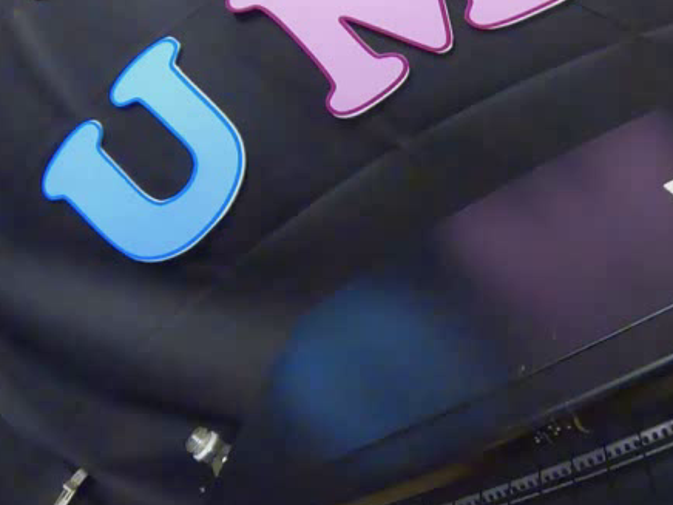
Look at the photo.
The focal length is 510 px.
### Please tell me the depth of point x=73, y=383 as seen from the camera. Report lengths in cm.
It's about 83 centimetres away.

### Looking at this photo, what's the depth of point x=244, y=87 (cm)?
63 centimetres.

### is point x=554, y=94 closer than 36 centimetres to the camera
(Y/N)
N

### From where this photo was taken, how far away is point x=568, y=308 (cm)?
15 centimetres.

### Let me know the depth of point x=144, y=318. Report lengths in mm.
Its depth is about 779 millimetres.

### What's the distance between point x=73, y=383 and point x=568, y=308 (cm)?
approx 92 centimetres

